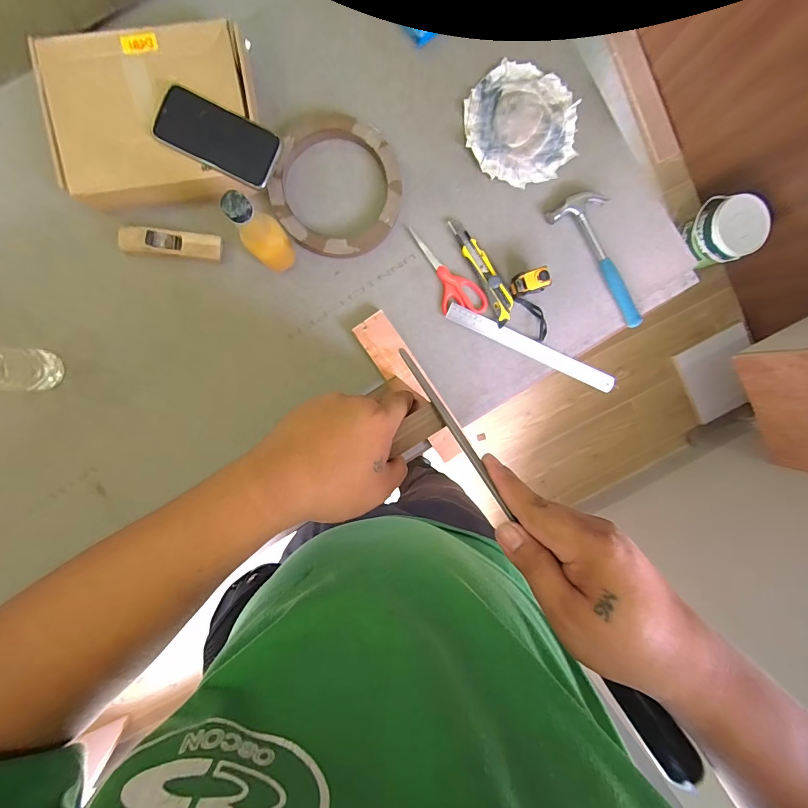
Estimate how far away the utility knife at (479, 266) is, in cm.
61.0
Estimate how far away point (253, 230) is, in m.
0.470
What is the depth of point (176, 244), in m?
0.550
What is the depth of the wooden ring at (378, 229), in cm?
58.1
